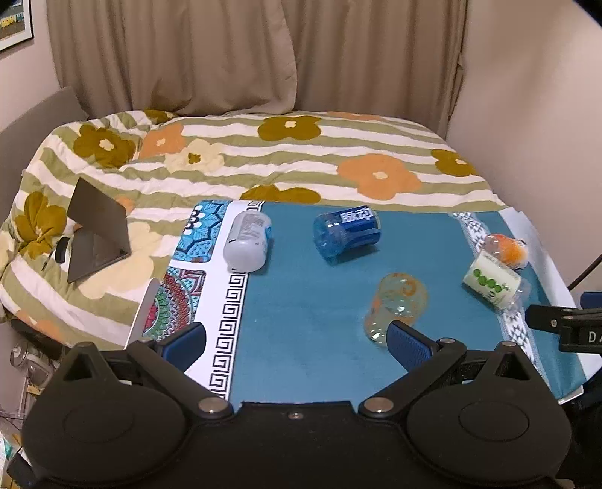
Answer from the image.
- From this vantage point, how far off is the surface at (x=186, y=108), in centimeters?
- around 137.9 centimeters
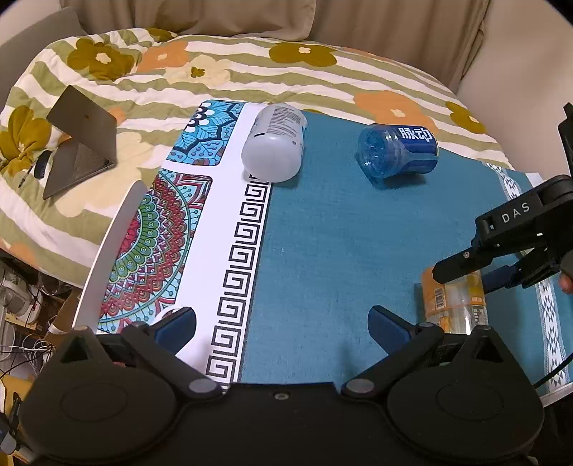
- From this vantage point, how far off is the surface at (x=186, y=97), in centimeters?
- around 66.8 centimeters
